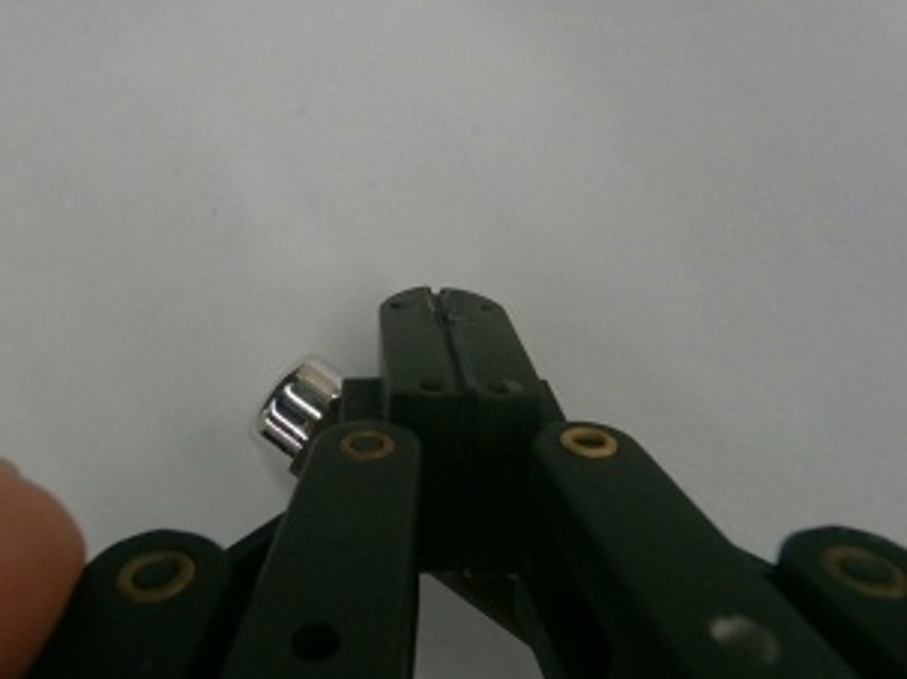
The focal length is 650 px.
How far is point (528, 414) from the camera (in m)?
0.08
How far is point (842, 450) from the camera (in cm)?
12.3
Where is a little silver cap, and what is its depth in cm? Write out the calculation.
Position in the image: (291, 408)
Edge pixels: (273, 441), (324, 363)
Span in the image = sqrt((324 - 273)**2 + (441 - 363)**2) = 93 px
Physical span ~ 1.8 cm
Depth = focal length * physical span / span in the image = 650 * 1.8 / 93 = 12.6 cm
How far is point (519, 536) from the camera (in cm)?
8.2
